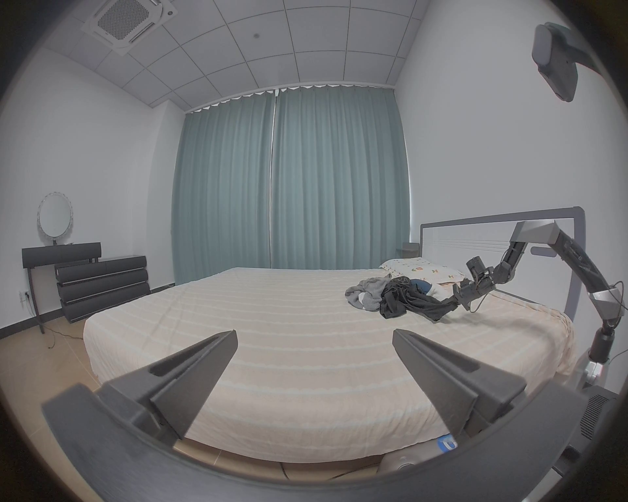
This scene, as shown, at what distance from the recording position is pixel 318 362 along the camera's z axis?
15.18 inches

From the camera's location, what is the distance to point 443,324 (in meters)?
0.494

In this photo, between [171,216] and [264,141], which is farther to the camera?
[171,216]

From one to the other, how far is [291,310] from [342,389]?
443 mm

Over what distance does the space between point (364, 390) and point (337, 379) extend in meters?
0.066

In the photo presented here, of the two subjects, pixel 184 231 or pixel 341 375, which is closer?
pixel 341 375

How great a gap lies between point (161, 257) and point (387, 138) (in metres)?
3.496

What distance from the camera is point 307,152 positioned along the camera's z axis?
1.891 metres

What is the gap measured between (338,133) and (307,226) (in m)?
1.240

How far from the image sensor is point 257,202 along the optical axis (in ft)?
6.497

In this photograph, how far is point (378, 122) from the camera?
1794mm

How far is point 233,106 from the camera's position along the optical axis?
1.905 meters

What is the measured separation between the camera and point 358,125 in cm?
181.9

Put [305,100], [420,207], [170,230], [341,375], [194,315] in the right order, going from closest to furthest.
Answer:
[341,375]
[194,315]
[420,207]
[305,100]
[170,230]

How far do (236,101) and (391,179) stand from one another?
2521mm

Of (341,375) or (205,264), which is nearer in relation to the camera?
(341,375)

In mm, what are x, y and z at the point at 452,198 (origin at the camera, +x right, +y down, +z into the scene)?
(1115, -414, 1086)

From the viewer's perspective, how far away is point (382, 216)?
191.0 cm

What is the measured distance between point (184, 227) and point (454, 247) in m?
3.131

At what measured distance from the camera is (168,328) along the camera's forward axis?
453 mm

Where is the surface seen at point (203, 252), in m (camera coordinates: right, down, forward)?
(-1.506, 0.030, 2.096)

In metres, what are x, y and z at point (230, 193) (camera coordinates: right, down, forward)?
(-1.067, -0.732, 1.999)

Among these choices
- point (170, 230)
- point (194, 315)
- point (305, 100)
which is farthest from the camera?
point (170, 230)
